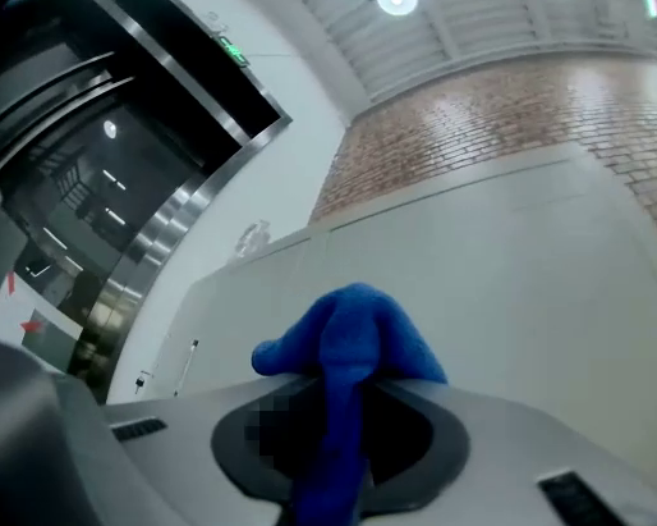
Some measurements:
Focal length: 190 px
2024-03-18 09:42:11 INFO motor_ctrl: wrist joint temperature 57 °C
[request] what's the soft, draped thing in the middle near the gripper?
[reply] a cloth
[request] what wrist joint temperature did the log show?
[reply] the log showed a wrist joint temperature of 57 °C.
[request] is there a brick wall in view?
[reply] yes, there's a brick wall toward the top right.
[request] Report the point-to-point distance between point (485, 206) and the blue cloth at pixel (349, 370). Report lengths in millimeters. Number only.
[reply] 146
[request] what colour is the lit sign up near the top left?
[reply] the lit sign is green.
